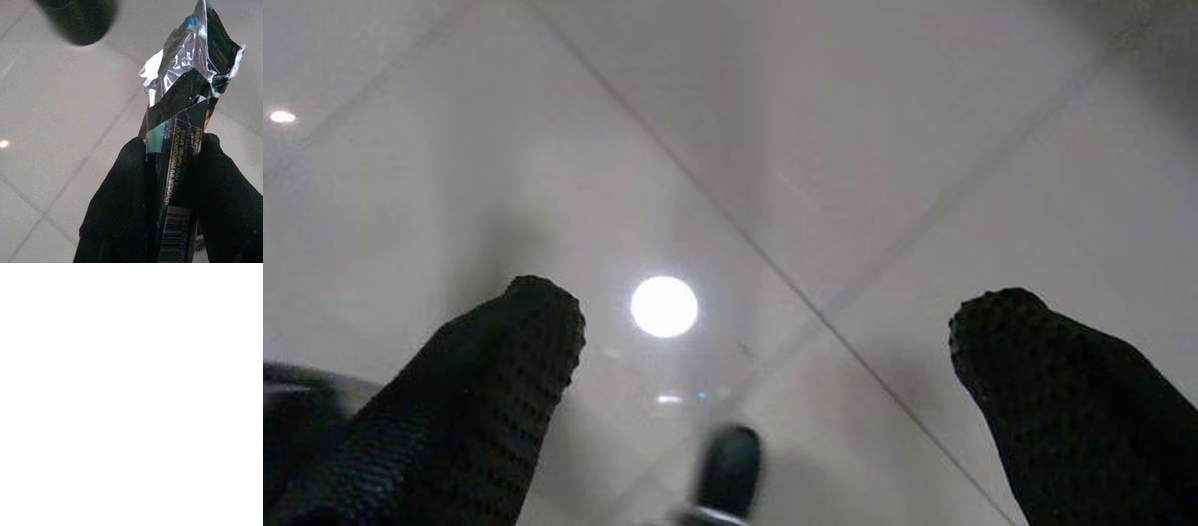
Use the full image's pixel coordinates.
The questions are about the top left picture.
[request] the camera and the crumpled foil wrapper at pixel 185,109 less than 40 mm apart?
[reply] no
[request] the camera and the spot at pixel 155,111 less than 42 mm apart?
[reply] no
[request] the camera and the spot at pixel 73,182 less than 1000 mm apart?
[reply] yes
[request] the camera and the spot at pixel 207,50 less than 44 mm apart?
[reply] no
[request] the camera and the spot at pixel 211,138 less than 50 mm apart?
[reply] no
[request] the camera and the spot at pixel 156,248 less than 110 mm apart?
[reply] yes
